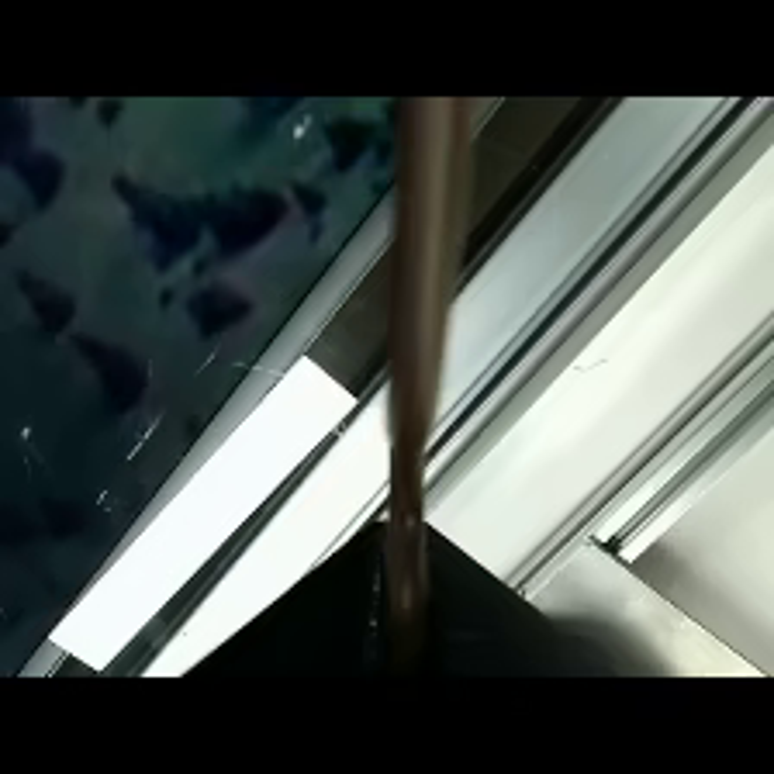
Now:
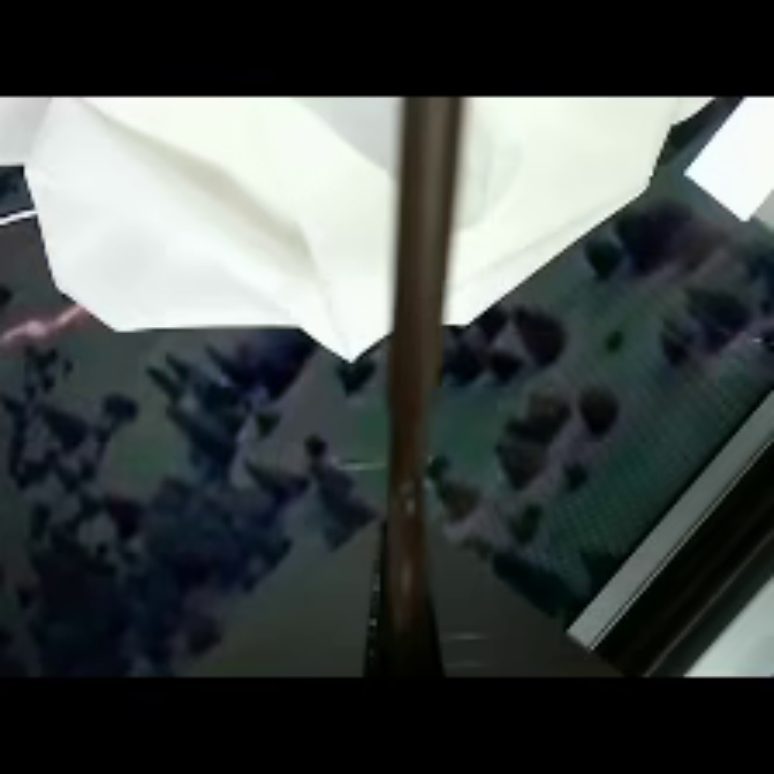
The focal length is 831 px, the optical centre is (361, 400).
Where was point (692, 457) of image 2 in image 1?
out of view
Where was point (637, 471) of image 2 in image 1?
out of view
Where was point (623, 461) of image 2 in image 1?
out of view
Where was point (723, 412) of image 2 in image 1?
out of view
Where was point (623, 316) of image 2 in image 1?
out of view
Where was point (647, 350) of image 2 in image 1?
out of view
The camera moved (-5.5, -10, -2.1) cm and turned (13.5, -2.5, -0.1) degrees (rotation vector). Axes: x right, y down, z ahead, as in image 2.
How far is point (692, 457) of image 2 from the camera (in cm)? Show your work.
Same point in image 1: out of view, so can't triangulate
Depth ≈ 29.3 cm
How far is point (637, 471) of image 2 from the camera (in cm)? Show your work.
Same point in image 1: out of view, so can't triangulate
Depth ≈ 29.5 cm
